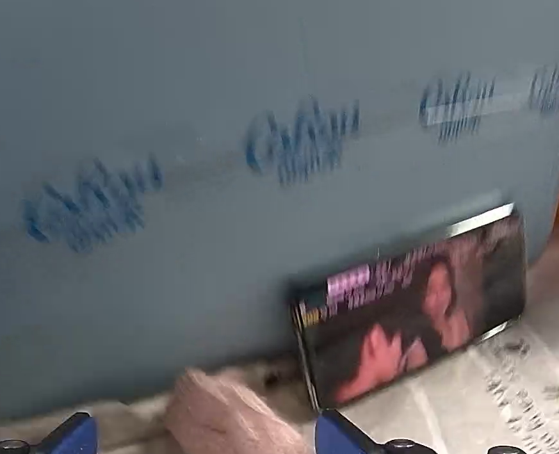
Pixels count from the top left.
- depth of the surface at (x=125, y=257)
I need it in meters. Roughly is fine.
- Around 0.19 meters.
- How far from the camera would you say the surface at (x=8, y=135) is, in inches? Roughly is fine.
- It's 6 inches away.
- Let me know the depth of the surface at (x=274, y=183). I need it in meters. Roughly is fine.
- Somewhere near 0.21 meters.
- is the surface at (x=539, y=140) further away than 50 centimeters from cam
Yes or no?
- no
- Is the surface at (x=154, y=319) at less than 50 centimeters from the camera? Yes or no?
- yes
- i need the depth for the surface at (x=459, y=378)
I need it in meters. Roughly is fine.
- Roughly 0.24 meters from the viewpoint.
